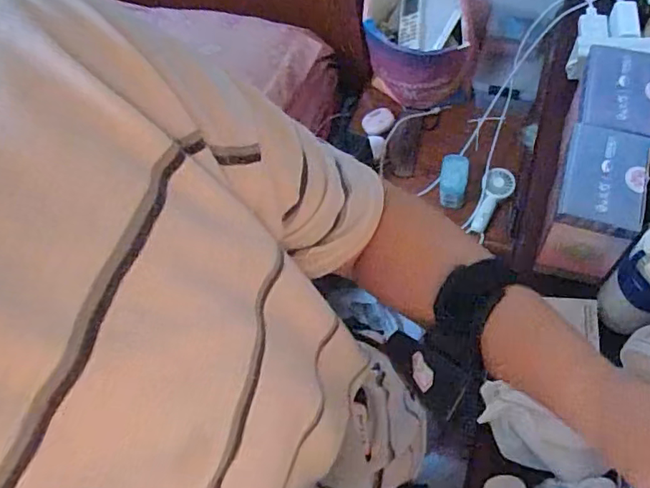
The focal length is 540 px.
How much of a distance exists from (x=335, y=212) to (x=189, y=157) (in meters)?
0.110

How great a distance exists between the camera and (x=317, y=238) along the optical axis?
0.315 m

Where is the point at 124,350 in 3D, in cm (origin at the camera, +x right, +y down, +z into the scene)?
(-6.1, 3.3, 19.8)

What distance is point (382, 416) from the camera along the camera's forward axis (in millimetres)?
467

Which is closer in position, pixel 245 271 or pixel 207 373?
pixel 207 373

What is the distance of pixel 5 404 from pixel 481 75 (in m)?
0.951

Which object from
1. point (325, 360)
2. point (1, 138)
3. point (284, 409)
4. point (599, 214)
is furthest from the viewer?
point (599, 214)

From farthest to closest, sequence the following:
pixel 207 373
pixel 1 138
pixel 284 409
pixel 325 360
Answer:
pixel 325 360
pixel 284 409
pixel 207 373
pixel 1 138

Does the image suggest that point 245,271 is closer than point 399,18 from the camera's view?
Yes

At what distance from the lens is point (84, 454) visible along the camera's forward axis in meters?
0.189

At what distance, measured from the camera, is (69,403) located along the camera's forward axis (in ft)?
0.612

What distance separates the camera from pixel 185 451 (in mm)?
214

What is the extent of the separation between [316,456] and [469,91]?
0.833 metres

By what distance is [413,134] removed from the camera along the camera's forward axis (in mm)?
1075

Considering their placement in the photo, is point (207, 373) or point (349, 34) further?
point (349, 34)

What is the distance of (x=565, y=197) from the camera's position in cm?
49.6

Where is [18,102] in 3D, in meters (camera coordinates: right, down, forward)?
(-0.085, -0.042, 0.179)

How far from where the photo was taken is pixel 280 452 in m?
0.276

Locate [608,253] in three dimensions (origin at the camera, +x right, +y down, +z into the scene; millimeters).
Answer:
(304, 11, 531)

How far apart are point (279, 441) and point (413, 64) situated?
76.2 centimetres

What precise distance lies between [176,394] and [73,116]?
9.9 centimetres

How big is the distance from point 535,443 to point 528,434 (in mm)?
12

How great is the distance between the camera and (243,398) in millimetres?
240
